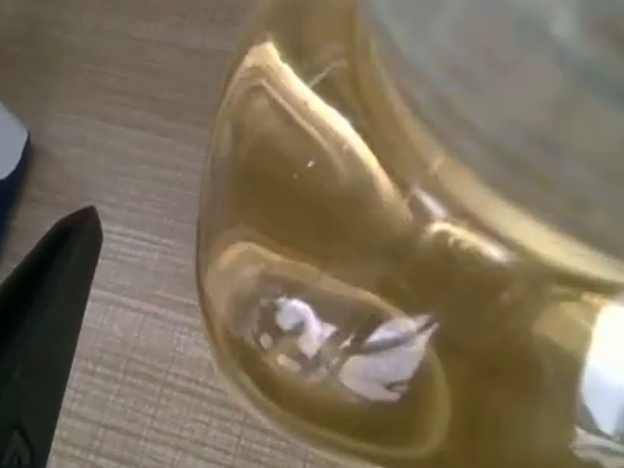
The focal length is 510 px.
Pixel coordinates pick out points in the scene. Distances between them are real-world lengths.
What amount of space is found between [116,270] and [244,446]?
88 millimetres

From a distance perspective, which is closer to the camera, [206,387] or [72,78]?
[206,387]

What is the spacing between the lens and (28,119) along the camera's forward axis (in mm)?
222

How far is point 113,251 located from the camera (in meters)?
0.207

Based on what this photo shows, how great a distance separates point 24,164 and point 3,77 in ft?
0.223

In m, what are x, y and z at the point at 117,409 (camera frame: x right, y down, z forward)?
(-0.074, 0.066, 0.183)

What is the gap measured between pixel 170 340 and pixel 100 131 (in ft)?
0.344

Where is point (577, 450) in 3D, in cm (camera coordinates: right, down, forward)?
(9.1, 7.5, 18.3)

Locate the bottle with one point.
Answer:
(465,280)

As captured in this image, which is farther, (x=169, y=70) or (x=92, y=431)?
(x=169, y=70)

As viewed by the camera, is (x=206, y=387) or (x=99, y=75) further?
(x=99, y=75)

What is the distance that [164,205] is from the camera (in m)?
0.217

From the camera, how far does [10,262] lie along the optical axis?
194mm

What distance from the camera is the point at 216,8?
0.830 feet

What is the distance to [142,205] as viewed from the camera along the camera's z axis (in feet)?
0.710

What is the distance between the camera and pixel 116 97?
0.775 ft

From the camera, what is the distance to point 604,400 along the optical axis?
18.9cm

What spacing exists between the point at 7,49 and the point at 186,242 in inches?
5.57
